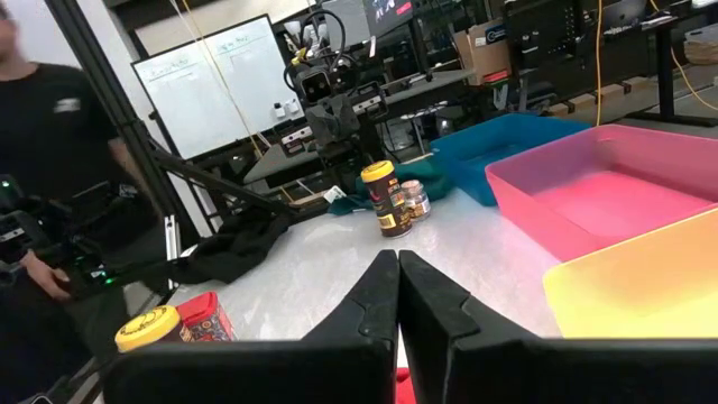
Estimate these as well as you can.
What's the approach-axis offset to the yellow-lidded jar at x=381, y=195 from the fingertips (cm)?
40.7
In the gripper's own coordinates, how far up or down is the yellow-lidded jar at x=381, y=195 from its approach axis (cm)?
12.2 down
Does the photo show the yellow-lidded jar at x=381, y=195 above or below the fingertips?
above
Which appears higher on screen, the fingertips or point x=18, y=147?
point x=18, y=147
